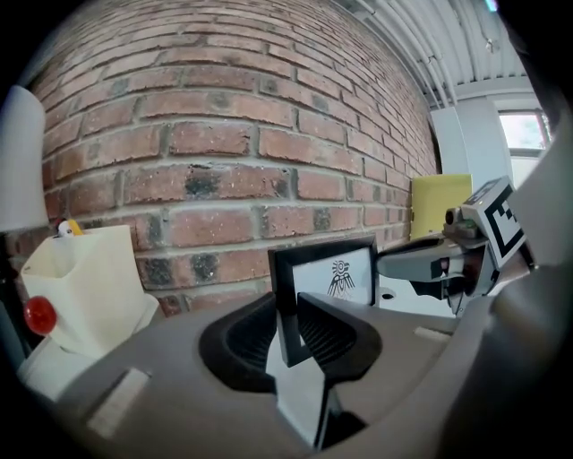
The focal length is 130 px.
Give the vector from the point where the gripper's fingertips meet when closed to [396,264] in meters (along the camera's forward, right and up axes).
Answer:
(0.012, 0.113, 0.013)

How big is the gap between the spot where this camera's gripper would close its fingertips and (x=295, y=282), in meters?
0.007

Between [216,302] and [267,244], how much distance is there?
11.7cm

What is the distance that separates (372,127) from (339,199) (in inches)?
10.09

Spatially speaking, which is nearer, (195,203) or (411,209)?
(195,203)

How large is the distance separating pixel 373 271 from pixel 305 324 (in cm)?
10.8

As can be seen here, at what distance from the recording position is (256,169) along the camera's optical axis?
17.7 centimetres

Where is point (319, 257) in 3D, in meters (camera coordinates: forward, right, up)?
(0.119, 0.030, -0.028)

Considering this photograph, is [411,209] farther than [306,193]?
Yes

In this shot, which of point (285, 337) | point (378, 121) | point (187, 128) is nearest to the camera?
point (285, 337)

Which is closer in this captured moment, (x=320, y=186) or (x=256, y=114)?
(x=256, y=114)

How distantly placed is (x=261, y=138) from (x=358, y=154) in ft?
0.725

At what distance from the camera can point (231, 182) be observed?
0.540ft

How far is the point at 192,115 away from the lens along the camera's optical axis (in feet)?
0.417

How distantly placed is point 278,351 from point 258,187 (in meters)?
0.227

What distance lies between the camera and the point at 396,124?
355 millimetres

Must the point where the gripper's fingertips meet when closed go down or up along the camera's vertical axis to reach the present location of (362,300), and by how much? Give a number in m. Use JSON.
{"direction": "down", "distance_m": 0.033}

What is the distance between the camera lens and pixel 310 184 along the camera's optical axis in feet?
0.710

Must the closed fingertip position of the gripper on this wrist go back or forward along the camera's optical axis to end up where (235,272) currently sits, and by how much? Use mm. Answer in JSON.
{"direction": "forward", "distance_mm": 70}

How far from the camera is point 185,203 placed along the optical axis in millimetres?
144

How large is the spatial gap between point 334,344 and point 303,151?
24.1 centimetres

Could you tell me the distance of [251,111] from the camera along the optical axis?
160mm

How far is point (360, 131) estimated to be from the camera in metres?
0.262

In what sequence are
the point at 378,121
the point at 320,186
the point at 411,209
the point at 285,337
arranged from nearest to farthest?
the point at 285,337
the point at 320,186
the point at 378,121
the point at 411,209

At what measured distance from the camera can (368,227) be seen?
0.302m

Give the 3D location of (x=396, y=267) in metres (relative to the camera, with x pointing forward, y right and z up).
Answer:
(0.122, 0.121, -0.045)

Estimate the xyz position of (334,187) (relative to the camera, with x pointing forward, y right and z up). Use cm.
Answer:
(24.0, 9.0, 7.4)
